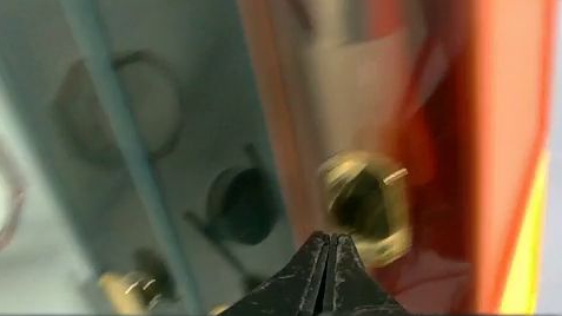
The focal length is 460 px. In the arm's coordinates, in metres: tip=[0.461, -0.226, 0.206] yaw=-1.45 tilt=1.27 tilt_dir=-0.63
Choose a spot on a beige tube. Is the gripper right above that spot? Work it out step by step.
Beige tube: pixel (354, 46)
Spot straight below the gripper: (21, 210)
Gap right in the picture: about -0.006 m (as if seen from straight overhead; perspective puts the point's pixel right of the landing spot)
Gap up in the picture: about 0.060 m
Picture right, in the arm's axes = (cos(yaw), sin(yaw)) = (cos(-1.45), sin(-1.45)) = (0.121, -0.993)
Picture up, in the arm's axes = (-sin(yaw), cos(yaw)) = (0.993, 0.121)
Move = gap right * picture right + gap up * picture up = -0.006 * (0.121, -0.993) + 0.060 * (0.993, 0.121) = (0.059, 0.013) m
New position = tip + move = (0.461, -0.226) + (0.059, 0.013) = (0.520, -0.213) m
Distance to move = sqrt(0.059^2 + 0.013^2) = 0.060 m
Lined up (within 0.02 m)? 0.060 >= 0.02, so no
